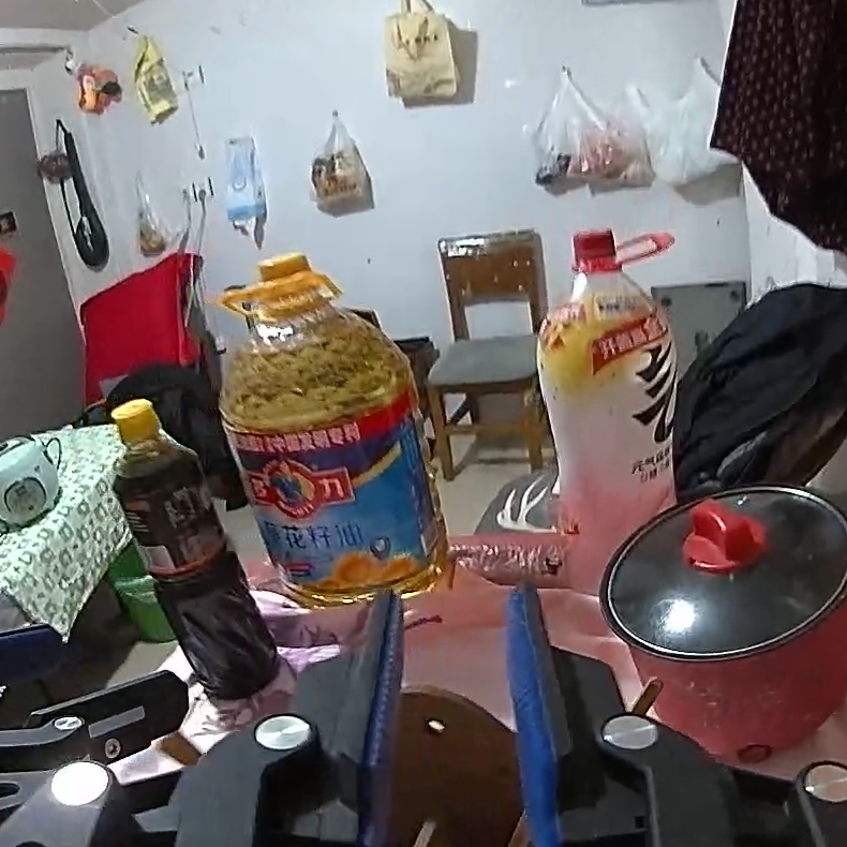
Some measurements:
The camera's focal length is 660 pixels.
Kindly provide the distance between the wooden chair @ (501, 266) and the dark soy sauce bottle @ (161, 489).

211.7 centimeters

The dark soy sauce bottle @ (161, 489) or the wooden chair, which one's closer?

the dark soy sauce bottle

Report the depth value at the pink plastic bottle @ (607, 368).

44.7 centimeters

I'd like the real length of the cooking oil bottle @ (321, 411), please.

29.5 centimeters

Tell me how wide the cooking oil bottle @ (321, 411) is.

15.7 centimeters

